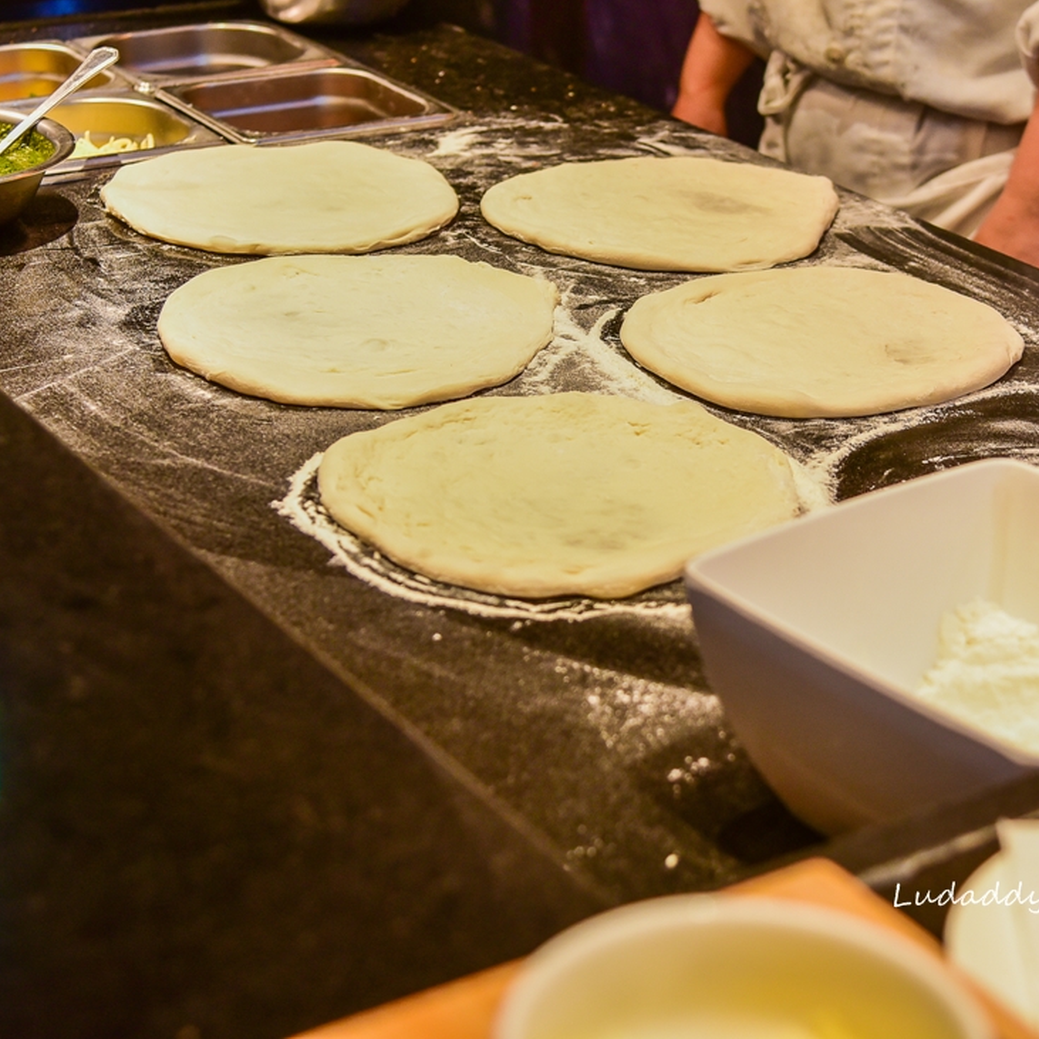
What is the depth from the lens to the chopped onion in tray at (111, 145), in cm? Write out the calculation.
Opposite edges: (73, 148), (154, 138)
Physical span across the view: about 13.4 cm
Apparent span = sqrt((154 - 73)^2 + (148 - 138)^2) = 82 px
Focal length: about 1630 px
Distance = focal length * physical span / apparent span = 1630 * 13.4 / 82 = 266.4 cm
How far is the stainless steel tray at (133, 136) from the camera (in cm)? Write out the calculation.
Opposite edges: (47, 171), (220, 140)
Physical span across the view: about 30.7 cm
Apparent span = sqrt((220 - 47)^2 + (171 - 140)^2) = 176 px
Distance = focal length * physical span / apparent span = 1630 * 30.7 / 176 = 284.3 cm
